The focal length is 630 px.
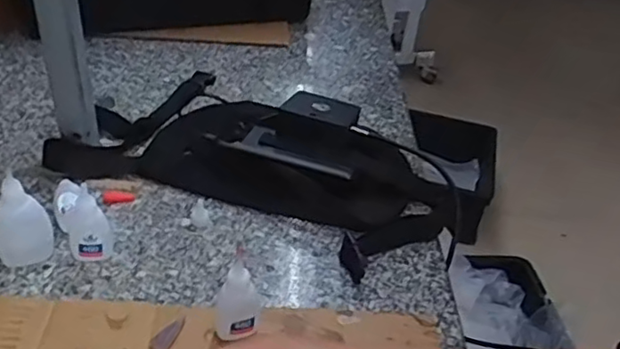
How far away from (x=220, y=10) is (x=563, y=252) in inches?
43.55

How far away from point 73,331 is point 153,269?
0.088 m

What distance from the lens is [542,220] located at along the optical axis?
5.238 feet

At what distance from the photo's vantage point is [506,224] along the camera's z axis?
1.583m

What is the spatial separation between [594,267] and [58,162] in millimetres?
1390

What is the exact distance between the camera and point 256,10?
3.154ft

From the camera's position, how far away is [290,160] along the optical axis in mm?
628

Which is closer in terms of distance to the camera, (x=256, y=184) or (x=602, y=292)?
(x=256, y=184)

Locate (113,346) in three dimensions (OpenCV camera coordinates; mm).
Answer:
(-147, 129, 472)

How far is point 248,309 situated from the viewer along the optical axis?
1.549 ft

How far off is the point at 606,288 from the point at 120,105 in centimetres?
130.2

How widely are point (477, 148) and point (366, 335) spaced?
4.220ft

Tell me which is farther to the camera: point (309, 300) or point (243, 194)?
point (243, 194)

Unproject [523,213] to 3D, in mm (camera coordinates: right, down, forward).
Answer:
(537, 98, 1585)

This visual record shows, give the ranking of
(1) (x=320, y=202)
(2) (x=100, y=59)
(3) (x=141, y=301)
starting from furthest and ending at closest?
1. (2) (x=100, y=59)
2. (1) (x=320, y=202)
3. (3) (x=141, y=301)

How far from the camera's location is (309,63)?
0.860 metres

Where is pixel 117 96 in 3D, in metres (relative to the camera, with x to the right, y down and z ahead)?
(-0.234, -0.095, 0.763)

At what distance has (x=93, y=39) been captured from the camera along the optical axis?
86.4cm

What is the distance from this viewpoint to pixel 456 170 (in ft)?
5.702

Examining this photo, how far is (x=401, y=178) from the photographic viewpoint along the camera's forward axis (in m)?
0.632

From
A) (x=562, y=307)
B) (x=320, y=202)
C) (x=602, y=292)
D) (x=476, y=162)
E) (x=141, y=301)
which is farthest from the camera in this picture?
(x=476, y=162)

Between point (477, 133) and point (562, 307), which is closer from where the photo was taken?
point (562, 307)

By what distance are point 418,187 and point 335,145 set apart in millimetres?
96
